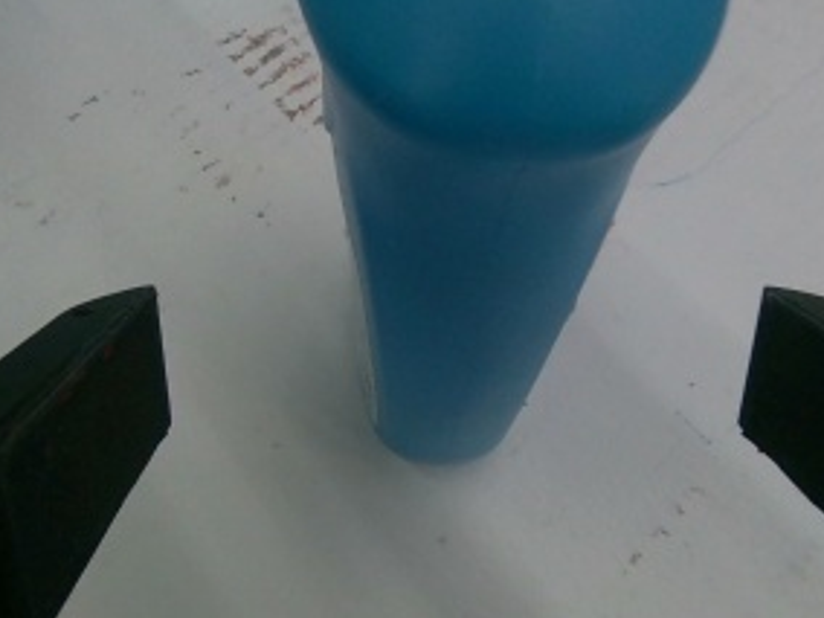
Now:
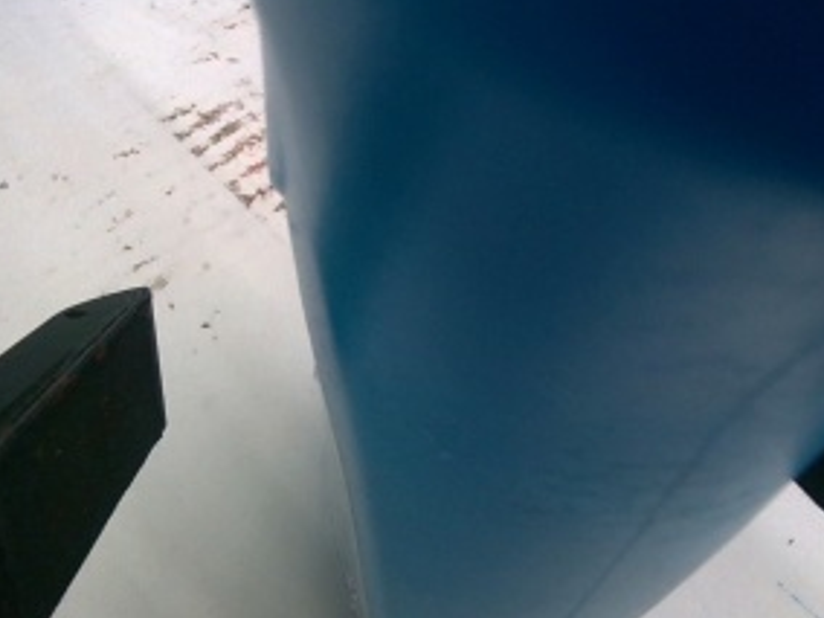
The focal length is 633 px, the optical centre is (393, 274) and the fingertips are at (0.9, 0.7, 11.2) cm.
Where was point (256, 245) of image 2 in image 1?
[299, 152]
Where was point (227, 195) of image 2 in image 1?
[275, 110]
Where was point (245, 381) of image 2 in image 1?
[291, 257]
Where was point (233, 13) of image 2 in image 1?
out of view
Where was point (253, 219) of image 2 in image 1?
[296, 130]
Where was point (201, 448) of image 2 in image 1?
[257, 308]
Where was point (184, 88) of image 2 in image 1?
[235, 14]
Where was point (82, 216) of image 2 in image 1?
[159, 125]
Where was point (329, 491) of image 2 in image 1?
[354, 333]
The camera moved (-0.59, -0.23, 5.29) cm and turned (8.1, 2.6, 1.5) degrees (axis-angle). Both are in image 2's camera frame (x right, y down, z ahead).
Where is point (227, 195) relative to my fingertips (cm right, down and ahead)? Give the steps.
Match in image 1: (275, 110)
Lens distortion: small
Corrected for the turn = (275, 110) rotated by (-8.1, -2.6, -1.5) degrees = (245, 205)
Parallax in x = 245 - 227 = 18 px
Pixels from centre = 245 - 393 = -148 px
Depth = (focal length * move right - pixels from centre * move ahead) / parallax = (633 * (-0.59) - (-148) * 5.29) / 18 = (-373.47 - (-782.92)) / 18 = 409.45 / 18 = 22.7 cm
Right of the camera = (x - centre x) * depth / focal length = (227 - 393) * 22.7 / 633 = -6.0 cm
Down from the camera = (y - centre y) * depth / focal length = (195 - 274) * 22.7 / 633 = -2.8 cm
Offset = (right, down, depth) - fingertips = (-6.0, -2.8, 22.7) - (0.9, 0.7, 11.2) = (-6.9, -3.5, 11.5) cm
Between the fingers? no
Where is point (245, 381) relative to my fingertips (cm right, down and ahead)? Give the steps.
Match in image 1: (291, 257)
Lens distortion: small
Corrected for the turn = (291, 257) rotated by (-8.1, -2.6, -1.5) degrees = (261, 350)
Parallax in y = 350 - 381 = -31 px
Pixels from centre = 350 - 274 = 76 px
Depth = (focal length * move down - pixels from centre * move ahead) / parallax = (633 * (-0.23) - 76 * 5.29) / (-31) = (-145.59 - 402.04) / (-31) = -547.63 / (-31) = 17.7 cm
Right of the camera = (x - centre x) * depth / focal length = (245 - 393) * 17.7 / 633 = -4.1 cm
Down from the camera = (y - centre y) * depth / focal length = (381 - 274) * 17.7 / 633 = 3.0 cm
Offset = (right, down, depth) - fingertips = (-4.1, 3.0, 17.7) - (0.9, 0.7, 11.2) = (-5.0, 2.3, 6.5) cm
Between the fingers? no
